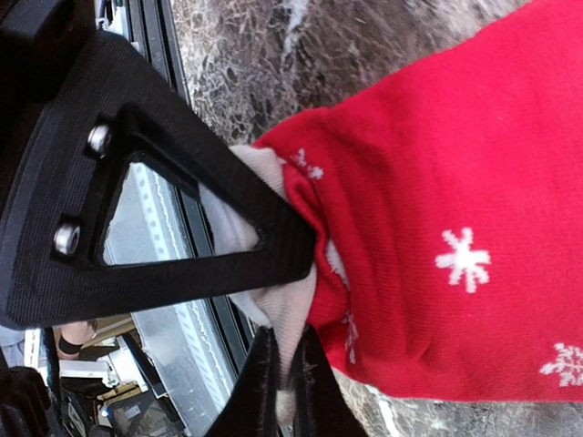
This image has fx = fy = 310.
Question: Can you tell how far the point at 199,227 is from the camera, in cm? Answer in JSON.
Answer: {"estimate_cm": 16.6}

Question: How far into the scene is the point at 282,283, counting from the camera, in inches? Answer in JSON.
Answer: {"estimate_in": 3.2}

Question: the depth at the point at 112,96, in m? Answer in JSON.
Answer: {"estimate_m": 0.055}

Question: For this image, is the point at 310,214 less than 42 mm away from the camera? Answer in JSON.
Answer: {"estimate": false}

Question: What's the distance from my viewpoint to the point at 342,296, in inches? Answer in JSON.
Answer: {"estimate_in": 3.2}

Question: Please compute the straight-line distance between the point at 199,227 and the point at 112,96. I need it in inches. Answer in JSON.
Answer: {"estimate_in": 4.6}

